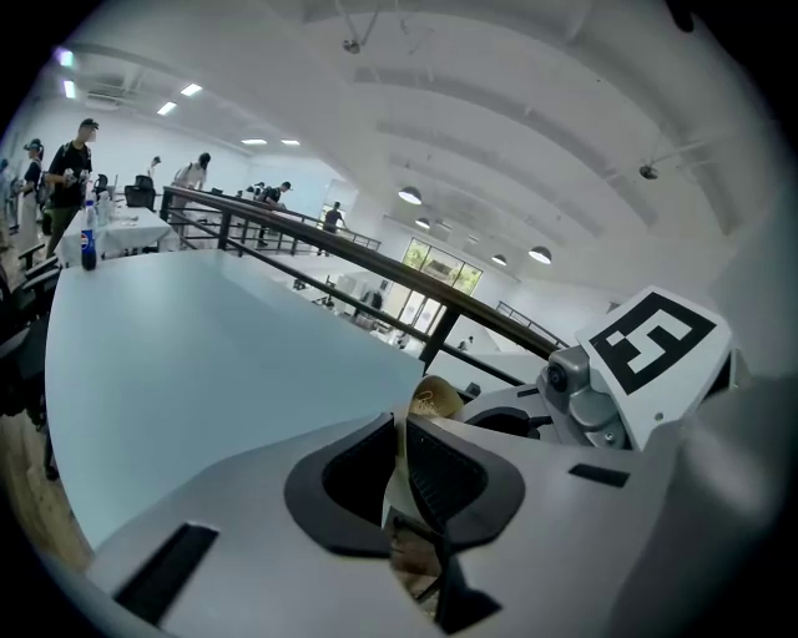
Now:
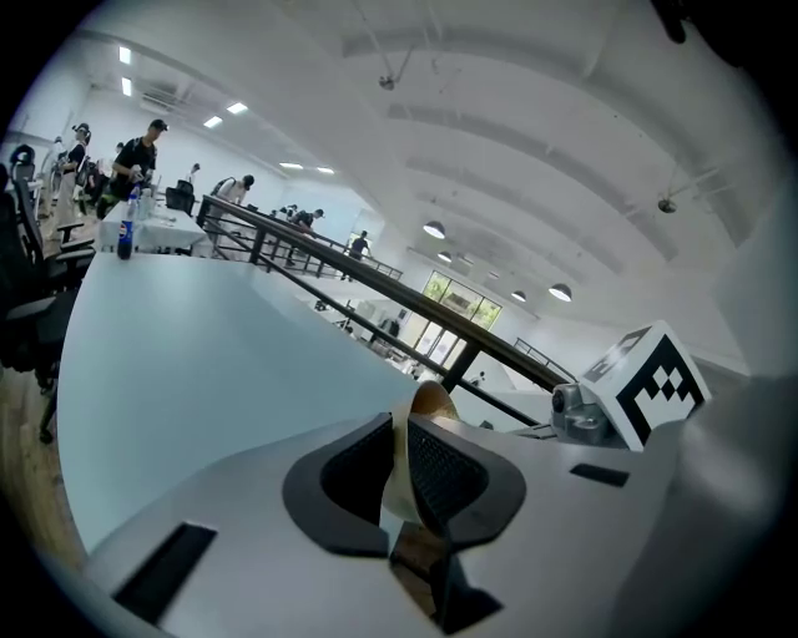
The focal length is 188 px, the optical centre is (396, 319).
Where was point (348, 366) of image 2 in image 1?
[328, 342]
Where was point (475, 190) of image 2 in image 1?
[451, 152]
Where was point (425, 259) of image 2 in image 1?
[403, 227]
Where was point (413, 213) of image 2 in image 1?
[387, 180]
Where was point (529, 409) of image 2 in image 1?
[513, 369]
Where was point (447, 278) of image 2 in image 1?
[426, 245]
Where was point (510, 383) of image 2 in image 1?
[495, 345]
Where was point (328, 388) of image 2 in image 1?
[309, 365]
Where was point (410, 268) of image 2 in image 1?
[388, 237]
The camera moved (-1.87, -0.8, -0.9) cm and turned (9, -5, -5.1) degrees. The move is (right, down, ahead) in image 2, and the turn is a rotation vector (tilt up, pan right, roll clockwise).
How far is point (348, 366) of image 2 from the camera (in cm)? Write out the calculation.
Same point in image 1: (328, 342)
Lens distortion: small
Without the rotation = (328, 342) rotated by (-9, 5, 5.1) degrees = (341, 366)
Shift in x = 341 - 348 = -7 px, too small to triangulate
Estimated depth ≈ 55.6 cm
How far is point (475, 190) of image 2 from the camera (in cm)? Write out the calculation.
Same point in image 1: (451, 152)
Lens distortion: too large to triangulate
Estimated depth ≈ 349.2 cm
